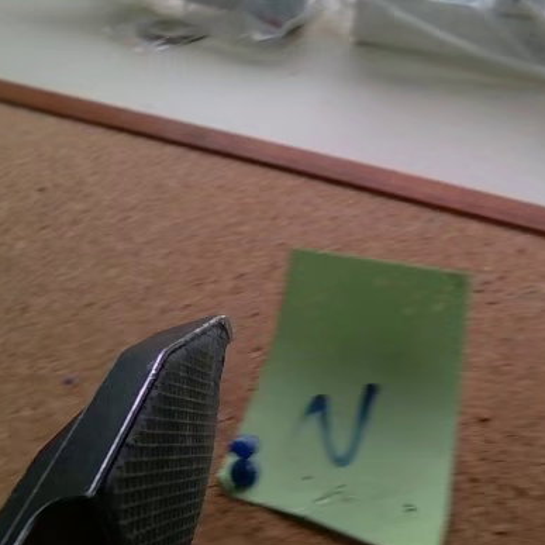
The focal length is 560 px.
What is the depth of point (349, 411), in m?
0.14
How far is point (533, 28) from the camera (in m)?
0.36
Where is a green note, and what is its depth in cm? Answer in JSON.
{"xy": [351, 416], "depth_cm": 14.5}
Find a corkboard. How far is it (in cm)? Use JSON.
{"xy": [59, 240], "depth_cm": 19.7}
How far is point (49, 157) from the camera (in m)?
0.24
